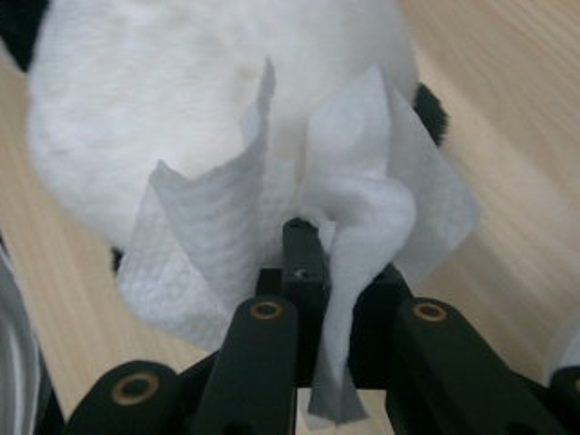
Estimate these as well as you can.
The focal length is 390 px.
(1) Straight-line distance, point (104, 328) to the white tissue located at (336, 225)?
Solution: Around 149 millimetres.
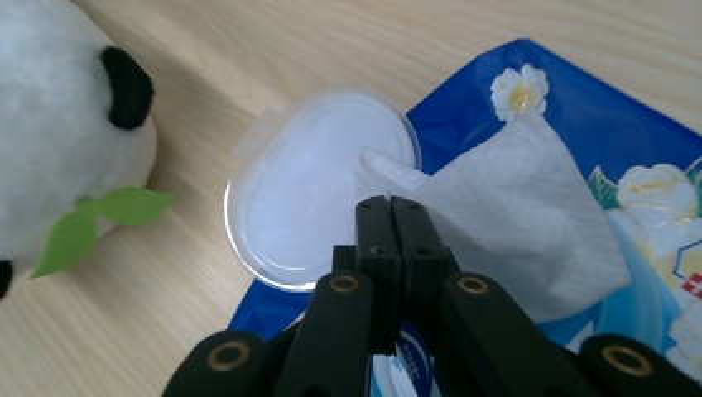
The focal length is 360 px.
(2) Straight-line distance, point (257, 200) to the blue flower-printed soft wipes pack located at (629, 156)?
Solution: Around 128 millimetres.
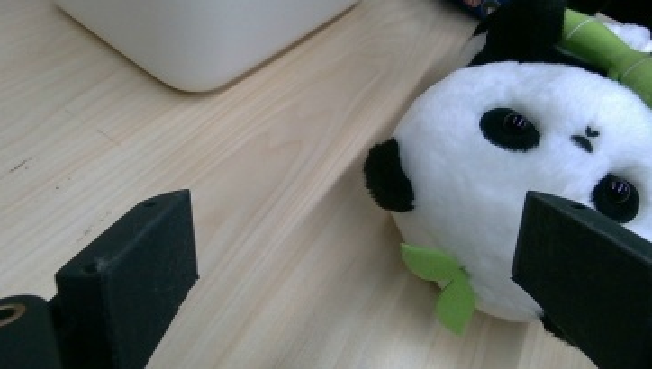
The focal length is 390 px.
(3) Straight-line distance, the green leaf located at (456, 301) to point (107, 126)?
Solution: Around 222 millimetres.
